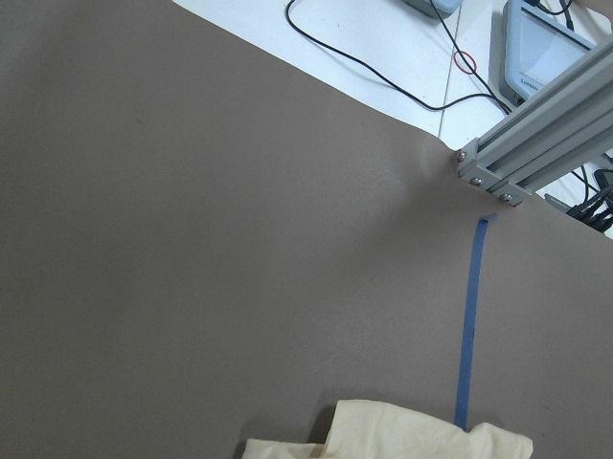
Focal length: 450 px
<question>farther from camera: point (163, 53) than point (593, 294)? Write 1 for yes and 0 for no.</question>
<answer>0</answer>
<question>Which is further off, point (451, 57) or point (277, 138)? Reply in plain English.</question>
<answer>Between point (451, 57) and point (277, 138), the one lying at greater depth is point (451, 57).</answer>
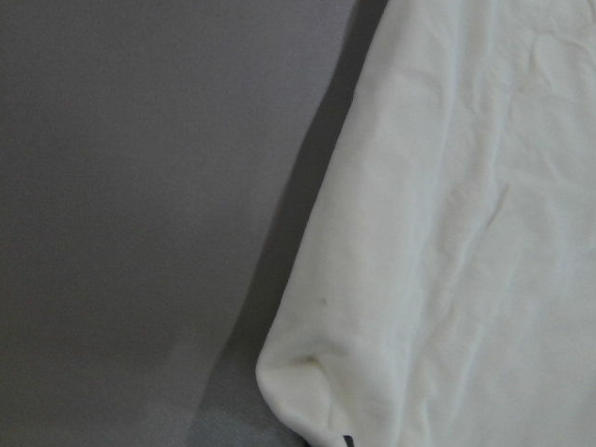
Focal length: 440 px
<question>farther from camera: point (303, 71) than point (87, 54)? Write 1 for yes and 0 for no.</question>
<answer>1</answer>
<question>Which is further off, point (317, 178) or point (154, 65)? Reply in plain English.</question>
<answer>Between point (317, 178) and point (154, 65), the one lying at greater depth is point (317, 178).</answer>
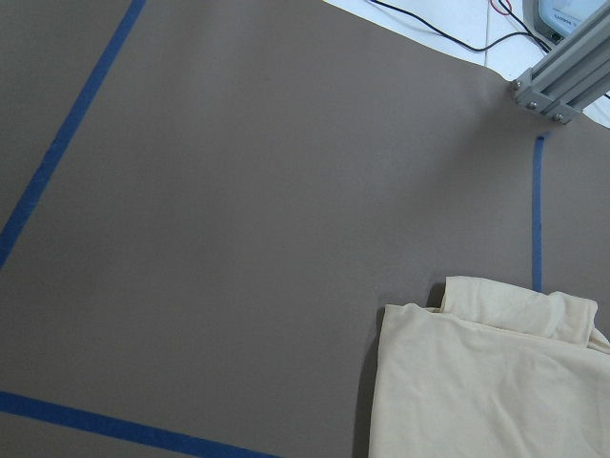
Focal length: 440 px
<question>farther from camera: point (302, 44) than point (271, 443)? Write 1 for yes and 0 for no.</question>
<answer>1</answer>
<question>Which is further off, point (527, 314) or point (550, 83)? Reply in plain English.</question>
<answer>Between point (527, 314) and point (550, 83), the one lying at greater depth is point (550, 83).</answer>
